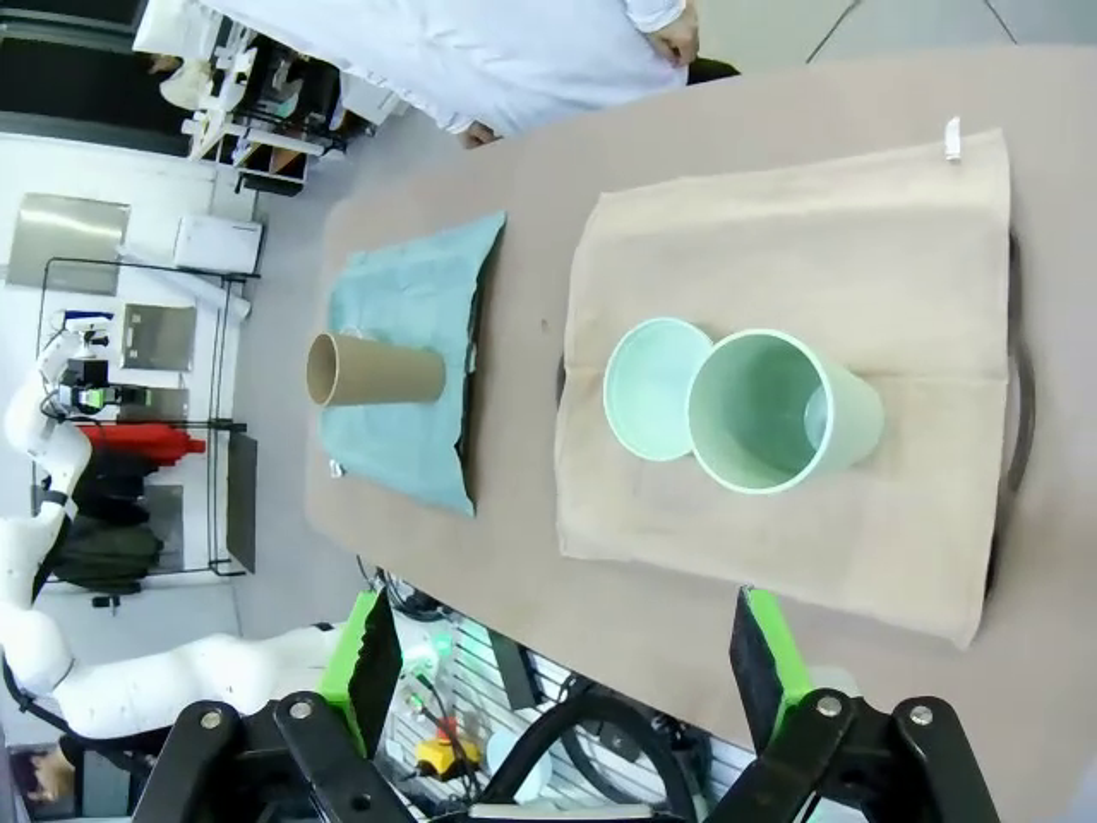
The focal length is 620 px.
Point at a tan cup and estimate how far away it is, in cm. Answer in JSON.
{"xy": [352, 369], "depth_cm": 65.8}
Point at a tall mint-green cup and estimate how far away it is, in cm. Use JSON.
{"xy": [779, 415], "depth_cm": 43.2}
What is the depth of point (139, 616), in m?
3.441
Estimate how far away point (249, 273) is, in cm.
374.5
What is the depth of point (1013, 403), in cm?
33.8
